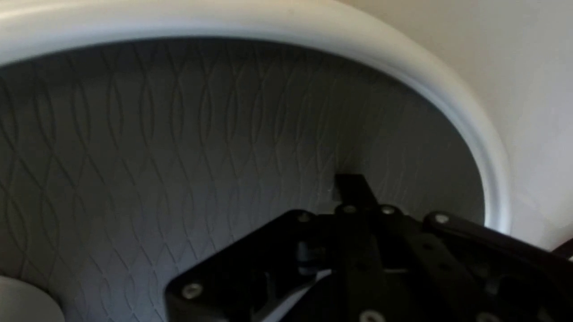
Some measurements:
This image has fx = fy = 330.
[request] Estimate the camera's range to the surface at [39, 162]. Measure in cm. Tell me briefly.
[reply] The depth is 12.7 cm.
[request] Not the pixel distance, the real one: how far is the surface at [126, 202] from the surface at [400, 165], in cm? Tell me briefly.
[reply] Around 13.9 cm, point to point.
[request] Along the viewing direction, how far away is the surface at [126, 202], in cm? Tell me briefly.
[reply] Roughly 14.6 cm.
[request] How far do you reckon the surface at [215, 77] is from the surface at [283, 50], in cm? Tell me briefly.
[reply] It comes to 2.9 cm.
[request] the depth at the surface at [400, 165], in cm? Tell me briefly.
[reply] Around 18.1 cm.
